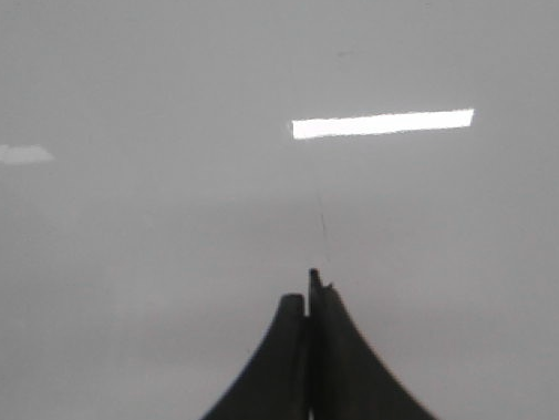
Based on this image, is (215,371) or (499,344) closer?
(499,344)

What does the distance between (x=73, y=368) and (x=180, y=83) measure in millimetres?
177

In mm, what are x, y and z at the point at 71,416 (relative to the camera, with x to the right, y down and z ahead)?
(-122, 120, 334)

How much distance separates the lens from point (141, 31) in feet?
1.03

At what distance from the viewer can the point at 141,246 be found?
0.32 meters

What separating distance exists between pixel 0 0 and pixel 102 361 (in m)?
0.22

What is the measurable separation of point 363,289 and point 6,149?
0.22m

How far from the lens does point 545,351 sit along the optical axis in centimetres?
29.4

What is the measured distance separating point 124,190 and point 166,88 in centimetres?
6.4

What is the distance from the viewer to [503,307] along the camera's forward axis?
29.5 cm

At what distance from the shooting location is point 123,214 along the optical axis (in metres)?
0.32

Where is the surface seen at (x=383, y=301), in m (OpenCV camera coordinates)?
(0.058, 0.051, 0.302)

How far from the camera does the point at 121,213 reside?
0.32 m

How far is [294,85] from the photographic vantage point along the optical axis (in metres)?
0.30

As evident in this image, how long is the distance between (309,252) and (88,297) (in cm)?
13.2

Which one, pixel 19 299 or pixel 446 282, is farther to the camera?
pixel 19 299

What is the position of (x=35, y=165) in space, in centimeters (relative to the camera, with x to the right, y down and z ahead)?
(-14.2, -2.6, 32.6)

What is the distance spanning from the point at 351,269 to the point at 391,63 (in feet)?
0.38

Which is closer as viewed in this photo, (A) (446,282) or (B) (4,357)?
(A) (446,282)

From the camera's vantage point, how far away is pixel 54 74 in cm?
32.3

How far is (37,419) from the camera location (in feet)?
1.10
